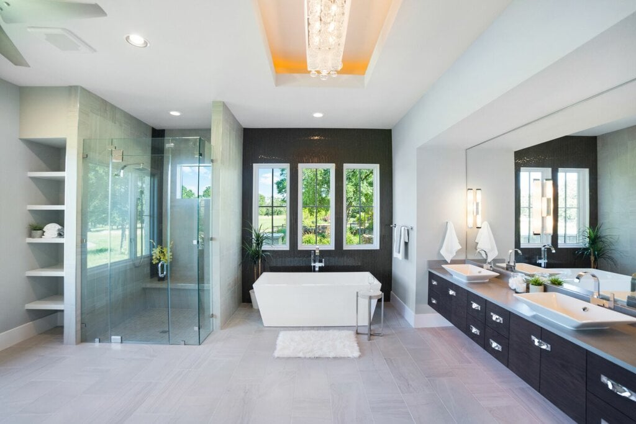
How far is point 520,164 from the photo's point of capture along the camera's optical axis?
2.72m

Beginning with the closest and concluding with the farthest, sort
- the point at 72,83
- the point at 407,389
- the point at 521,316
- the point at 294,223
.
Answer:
the point at 521,316 < the point at 407,389 < the point at 72,83 < the point at 294,223

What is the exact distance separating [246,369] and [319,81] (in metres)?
2.98

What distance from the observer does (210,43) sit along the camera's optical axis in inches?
89.6

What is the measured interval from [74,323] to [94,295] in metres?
0.31

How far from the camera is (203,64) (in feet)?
8.55

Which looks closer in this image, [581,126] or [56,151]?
[581,126]

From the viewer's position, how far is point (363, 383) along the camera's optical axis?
7.86ft

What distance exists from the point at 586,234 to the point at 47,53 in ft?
15.0

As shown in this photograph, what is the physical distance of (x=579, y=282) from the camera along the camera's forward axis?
6.99ft

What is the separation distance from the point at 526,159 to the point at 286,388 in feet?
9.75

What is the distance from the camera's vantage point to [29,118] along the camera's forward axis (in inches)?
121

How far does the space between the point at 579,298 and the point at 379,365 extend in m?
1.69

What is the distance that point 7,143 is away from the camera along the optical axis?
2.95 m

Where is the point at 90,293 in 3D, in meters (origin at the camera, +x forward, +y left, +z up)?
(3.16, 2.54, -0.91)

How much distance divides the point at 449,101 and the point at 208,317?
3531 millimetres

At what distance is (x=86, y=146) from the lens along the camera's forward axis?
10.2 feet

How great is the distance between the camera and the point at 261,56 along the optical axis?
8.16ft

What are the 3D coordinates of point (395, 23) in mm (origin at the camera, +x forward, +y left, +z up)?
(2020, -553, 1350)

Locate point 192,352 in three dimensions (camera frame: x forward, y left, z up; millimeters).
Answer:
(2928, 1297, -1461)

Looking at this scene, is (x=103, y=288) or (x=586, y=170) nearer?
(x=586, y=170)

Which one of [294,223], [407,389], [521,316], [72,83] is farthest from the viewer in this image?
[294,223]

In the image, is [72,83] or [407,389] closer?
[407,389]
